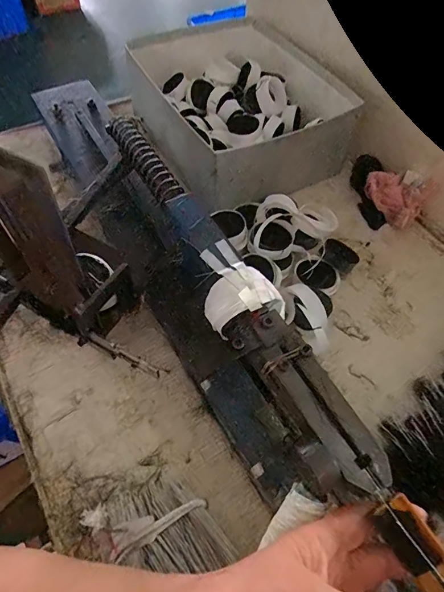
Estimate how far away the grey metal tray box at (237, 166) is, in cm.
62.9
